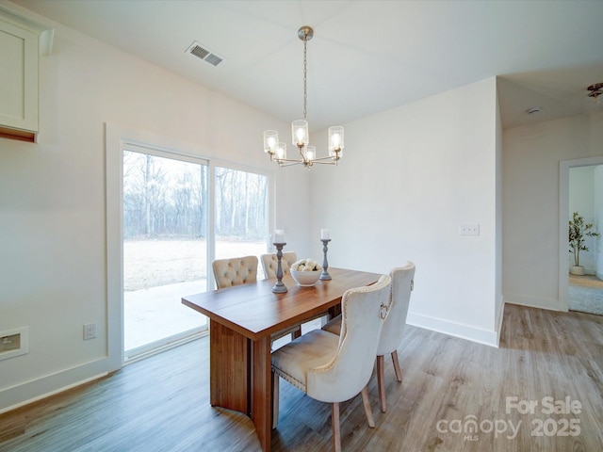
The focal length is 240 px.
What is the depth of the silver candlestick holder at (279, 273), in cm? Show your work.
Opposite edges: (278, 242), (280, 294)
Actual span: about 40.3 cm
Span in pixels = sqrt((280 - 278)^2 + (294 - 242)^2) = 52 px
Depth = focal length * actual span / span in pixels = 240 * 40.3 / 52 = 186.0 cm
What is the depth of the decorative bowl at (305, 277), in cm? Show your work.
Opposite edges: (290, 273), (321, 274)
Actual span: about 24.8 cm
Span in pixels = sqrt((321 - 290)^2 + (274 - 273)^2) = 31 px
Depth = focal length * actual span / span in pixels = 240 * 24.8 / 31 = 192.0 cm
